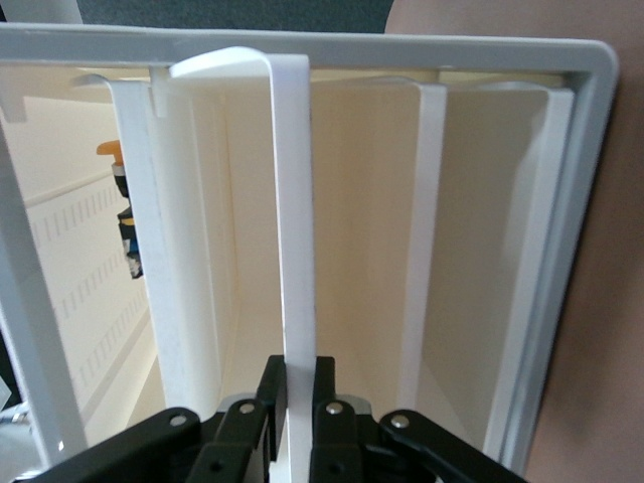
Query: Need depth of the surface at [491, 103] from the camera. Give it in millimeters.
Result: 235 mm.
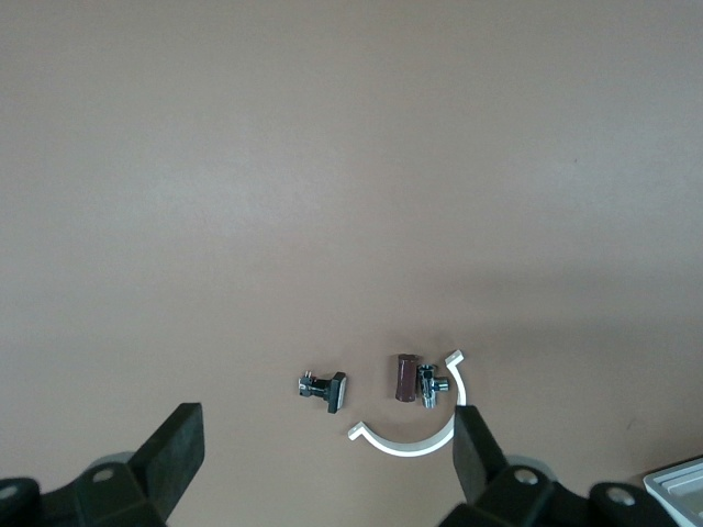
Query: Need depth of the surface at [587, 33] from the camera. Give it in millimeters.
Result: 556 mm.
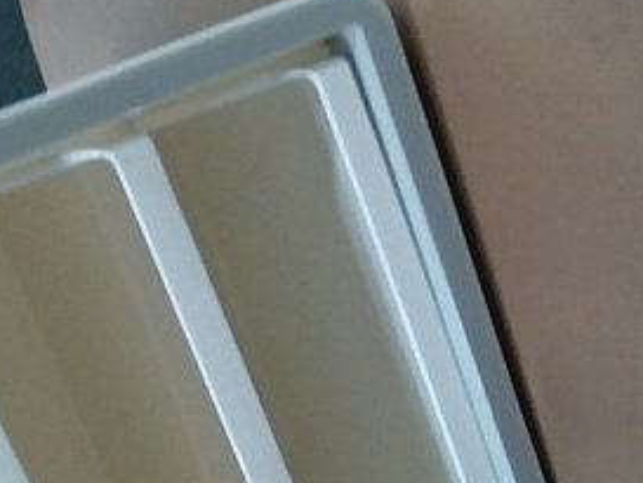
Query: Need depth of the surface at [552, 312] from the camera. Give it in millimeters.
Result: 269 mm.
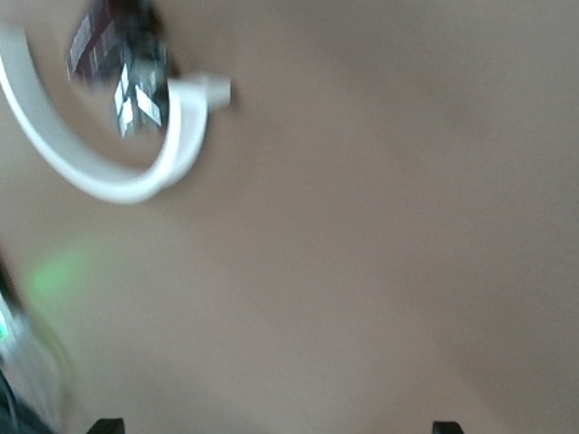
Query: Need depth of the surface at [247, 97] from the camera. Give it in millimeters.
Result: 296 mm.
